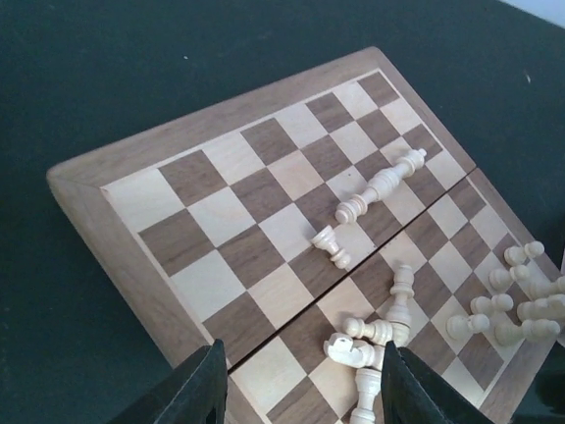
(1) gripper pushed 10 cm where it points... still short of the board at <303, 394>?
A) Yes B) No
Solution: B
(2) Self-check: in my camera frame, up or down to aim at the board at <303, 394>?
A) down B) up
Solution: A
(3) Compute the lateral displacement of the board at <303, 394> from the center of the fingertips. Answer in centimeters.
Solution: Left 0.2 cm.
